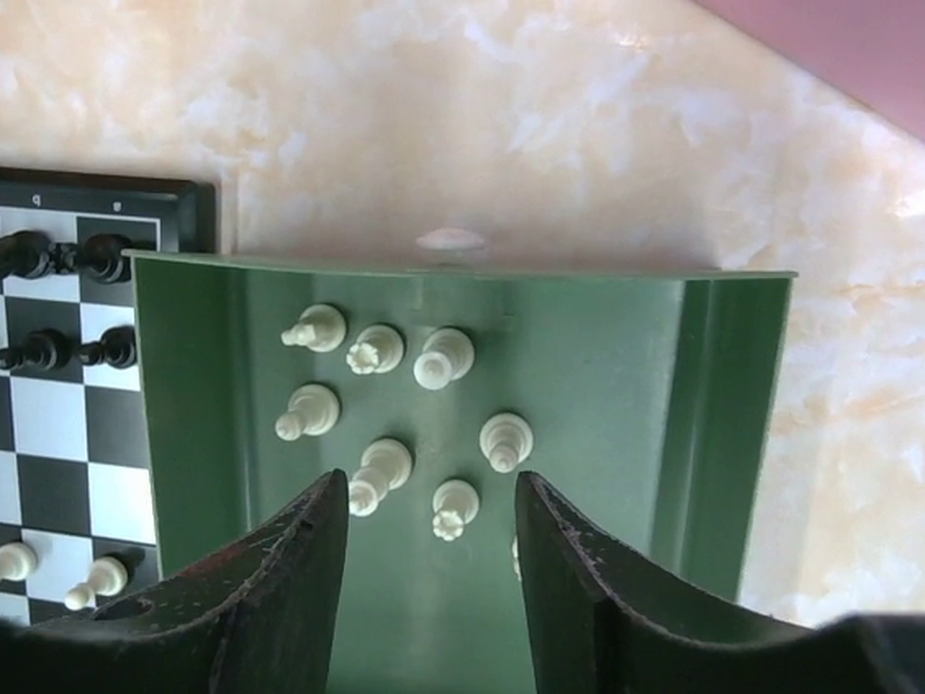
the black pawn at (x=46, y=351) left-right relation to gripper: left
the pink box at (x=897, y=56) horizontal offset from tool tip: 14.4cm right
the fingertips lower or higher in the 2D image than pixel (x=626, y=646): higher
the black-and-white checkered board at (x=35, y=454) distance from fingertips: 19.3cm
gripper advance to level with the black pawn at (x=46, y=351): 8.6cm
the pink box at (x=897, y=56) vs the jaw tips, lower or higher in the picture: higher
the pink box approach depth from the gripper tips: 12.8cm
